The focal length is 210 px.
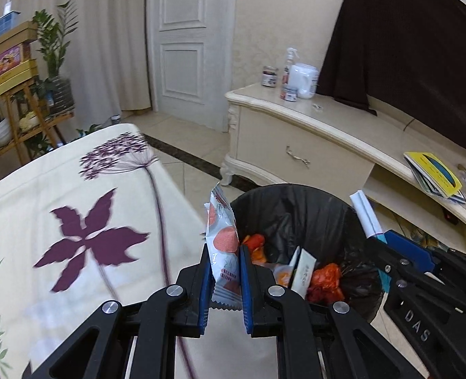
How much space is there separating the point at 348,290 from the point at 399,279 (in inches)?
9.65

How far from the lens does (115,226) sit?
179 millimetres

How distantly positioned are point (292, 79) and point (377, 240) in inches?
35.01

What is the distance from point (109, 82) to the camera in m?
1.48

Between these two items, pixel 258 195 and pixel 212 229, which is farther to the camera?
pixel 258 195

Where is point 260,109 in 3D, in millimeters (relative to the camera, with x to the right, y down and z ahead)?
(111, -318, 790)

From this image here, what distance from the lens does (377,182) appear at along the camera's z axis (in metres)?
0.74

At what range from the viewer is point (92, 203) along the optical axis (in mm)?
200

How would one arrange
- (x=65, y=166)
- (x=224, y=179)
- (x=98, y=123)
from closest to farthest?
(x=65, y=166), (x=224, y=179), (x=98, y=123)

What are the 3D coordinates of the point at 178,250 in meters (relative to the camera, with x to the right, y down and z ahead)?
(-0.046, 0.051, 0.169)

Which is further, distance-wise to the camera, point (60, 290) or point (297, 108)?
point (297, 108)

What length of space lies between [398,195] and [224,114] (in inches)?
51.52

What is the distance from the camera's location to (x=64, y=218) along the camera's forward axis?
0.596 feet

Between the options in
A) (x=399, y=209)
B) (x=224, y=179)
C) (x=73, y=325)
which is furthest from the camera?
(x=224, y=179)

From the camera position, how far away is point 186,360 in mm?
102

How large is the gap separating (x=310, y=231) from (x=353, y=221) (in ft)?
0.26

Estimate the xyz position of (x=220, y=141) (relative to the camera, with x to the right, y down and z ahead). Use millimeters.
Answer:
(-92, -365, 1557)

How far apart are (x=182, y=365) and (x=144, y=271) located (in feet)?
0.26

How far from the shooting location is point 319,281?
11.47 inches

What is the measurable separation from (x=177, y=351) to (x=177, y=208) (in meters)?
0.13

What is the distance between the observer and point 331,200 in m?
0.34

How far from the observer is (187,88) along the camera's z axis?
1608 millimetres
